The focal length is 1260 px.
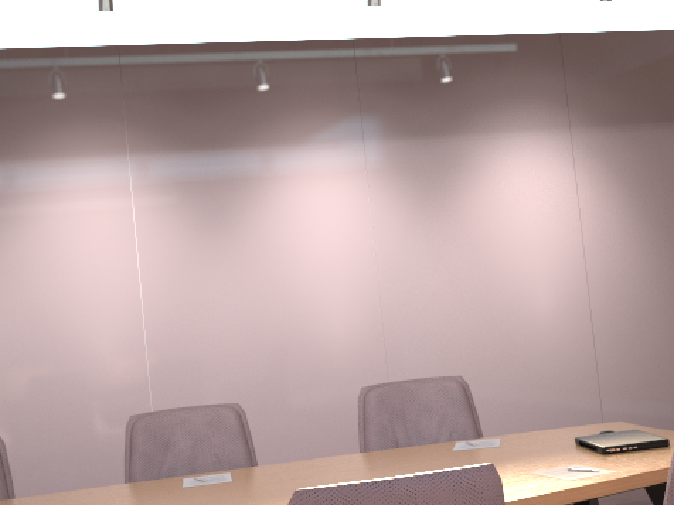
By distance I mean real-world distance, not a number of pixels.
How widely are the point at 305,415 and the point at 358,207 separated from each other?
1402 mm

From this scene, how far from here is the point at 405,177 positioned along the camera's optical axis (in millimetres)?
8402

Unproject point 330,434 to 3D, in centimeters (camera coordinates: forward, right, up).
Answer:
(813, -4, -118)

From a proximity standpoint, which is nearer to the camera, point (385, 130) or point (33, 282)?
point (33, 282)

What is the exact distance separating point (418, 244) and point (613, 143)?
1.69 metres

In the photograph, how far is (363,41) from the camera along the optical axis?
330 inches

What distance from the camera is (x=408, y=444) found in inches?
208

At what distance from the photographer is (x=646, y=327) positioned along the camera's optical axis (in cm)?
889

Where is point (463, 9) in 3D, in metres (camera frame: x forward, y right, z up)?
(8.98, 0.91, 1.75)

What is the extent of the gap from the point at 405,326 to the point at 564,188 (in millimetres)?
1538

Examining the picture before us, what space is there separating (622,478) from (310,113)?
16.4 feet

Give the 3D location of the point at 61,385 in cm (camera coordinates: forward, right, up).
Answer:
(763, -165, -80)

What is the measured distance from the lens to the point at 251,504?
3800 mm

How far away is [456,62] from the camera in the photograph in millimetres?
8573

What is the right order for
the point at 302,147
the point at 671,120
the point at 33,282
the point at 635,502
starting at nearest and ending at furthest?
the point at 635,502 → the point at 33,282 → the point at 302,147 → the point at 671,120

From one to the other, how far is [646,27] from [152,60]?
12.7ft

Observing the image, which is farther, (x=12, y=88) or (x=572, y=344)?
(x=572, y=344)

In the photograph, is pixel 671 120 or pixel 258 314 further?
pixel 671 120

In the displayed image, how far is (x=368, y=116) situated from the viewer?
8.35 m

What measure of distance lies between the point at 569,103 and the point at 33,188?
374cm

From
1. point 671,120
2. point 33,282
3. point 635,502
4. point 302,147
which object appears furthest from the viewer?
point 671,120

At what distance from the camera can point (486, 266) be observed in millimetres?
8541

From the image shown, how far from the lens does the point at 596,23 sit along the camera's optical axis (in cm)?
931
